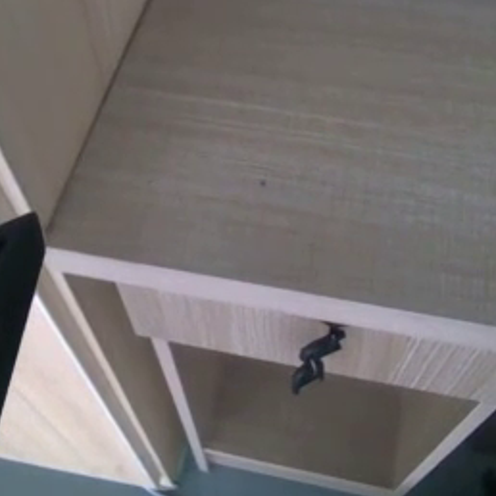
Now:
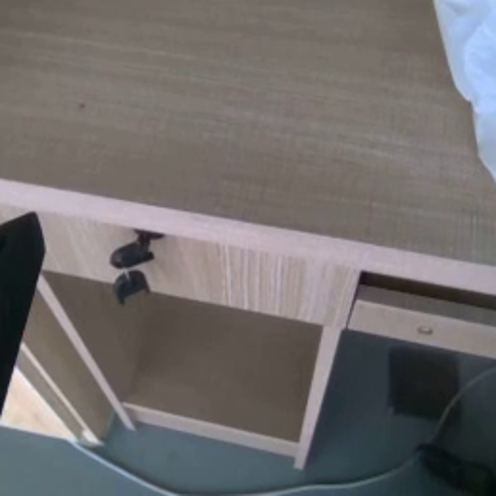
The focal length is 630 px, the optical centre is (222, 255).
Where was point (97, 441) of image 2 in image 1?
[171, 485]
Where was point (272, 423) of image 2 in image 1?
[360, 470]
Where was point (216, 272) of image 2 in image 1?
[394, 357]
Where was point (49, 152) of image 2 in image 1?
[239, 241]
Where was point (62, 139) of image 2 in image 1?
[251, 225]
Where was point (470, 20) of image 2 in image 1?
out of view
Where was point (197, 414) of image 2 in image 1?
[281, 459]
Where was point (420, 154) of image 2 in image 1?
out of view
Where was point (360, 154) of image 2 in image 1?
out of view
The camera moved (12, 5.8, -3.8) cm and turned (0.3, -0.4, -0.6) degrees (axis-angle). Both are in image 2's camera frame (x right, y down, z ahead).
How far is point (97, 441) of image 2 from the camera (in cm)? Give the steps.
In image 1: (171, 485)
Lens distortion: small
With the camera's turn undone = (171, 485) rotated by (-0.3, 0.4, 0.6) degrees = (173, 488)
Disparity in x = 173 - 97 = 76 px
Pixels from centre = 173 - 222 = -49 px
Depth = (focal length * move right - pixels from centre * move ahead) / disparity = (630 * 12 - (-49) * (-3.8)) / 76 = (7560 - 186.2) / 76 = 7373.8 / 76 = 97.0 cm
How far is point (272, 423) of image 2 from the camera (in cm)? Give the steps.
In image 1: (360, 470)
Lens distortion: small
With the camera's turn undone = (360, 470) rotated by (-0.3, 0.4, 0.6) degrees = (363, 475)
Disparity in x = 363 - 272 = 91 px
Pixels from centre = 363 - 222 = 141 px
Depth = (focal length * move right - pixels from centre * move ahead) / disparity = (630 * 12 - 141 * (-3.8)) / 91 = (7560 - (-535.8)) / 91 = 8095.8 / 91 = 89.0 cm
